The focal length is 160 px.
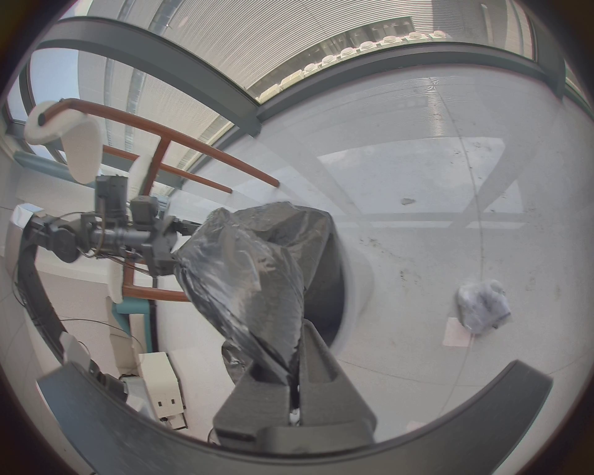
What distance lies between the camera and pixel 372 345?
30.3 centimetres

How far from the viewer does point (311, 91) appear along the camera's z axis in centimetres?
55.0

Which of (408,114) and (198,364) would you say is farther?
(198,364)

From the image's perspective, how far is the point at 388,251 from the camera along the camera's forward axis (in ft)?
1.08

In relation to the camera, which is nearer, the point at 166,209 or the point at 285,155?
the point at 285,155

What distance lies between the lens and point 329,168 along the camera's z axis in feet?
1.51

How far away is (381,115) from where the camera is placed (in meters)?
0.38

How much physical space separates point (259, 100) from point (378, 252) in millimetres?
948

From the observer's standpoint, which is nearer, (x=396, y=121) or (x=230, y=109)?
(x=396, y=121)

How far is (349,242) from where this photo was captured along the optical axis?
0.39 m

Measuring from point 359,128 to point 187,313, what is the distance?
136.7 cm

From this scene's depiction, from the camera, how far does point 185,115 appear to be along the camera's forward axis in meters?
0.72

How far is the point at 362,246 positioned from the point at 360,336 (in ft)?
0.70

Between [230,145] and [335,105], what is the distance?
29.97 inches

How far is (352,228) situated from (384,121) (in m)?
0.34

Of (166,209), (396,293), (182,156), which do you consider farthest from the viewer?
(166,209)

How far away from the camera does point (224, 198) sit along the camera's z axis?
0.82 meters

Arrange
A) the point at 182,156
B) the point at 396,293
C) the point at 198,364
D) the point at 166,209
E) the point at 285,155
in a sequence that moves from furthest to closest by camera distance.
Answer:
1. the point at 166,209
2. the point at 182,156
3. the point at 198,364
4. the point at 285,155
5. the point at 396,293

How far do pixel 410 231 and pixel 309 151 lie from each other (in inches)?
16.23

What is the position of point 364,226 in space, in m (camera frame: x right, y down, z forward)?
(0.165, -0.028, 0.371)

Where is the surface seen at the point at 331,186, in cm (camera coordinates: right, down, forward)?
(9.9, -15.0, 44.5)

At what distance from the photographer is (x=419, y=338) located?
25.1 cm

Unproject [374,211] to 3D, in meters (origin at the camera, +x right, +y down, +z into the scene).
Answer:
(0.188, -0.066, 0.363)
